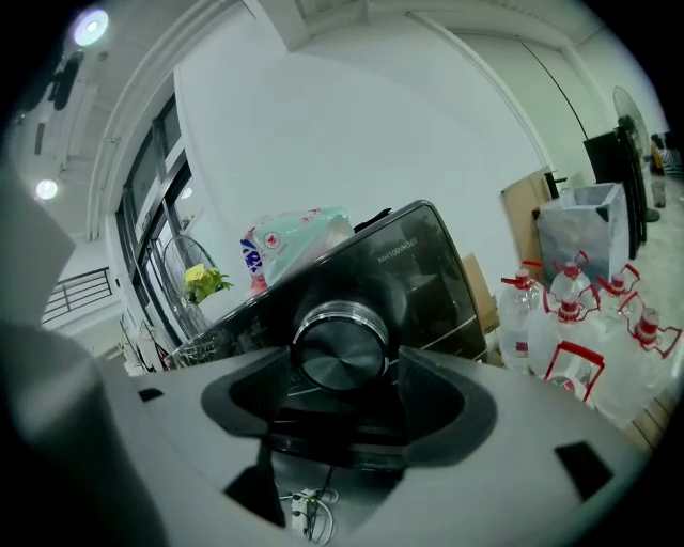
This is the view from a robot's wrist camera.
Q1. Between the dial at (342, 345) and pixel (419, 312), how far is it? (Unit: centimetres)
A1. 5.8 cm.

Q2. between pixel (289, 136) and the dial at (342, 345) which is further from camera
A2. Pixel (289, 136).

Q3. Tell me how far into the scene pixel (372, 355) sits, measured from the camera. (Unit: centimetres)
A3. 10.6 cm.

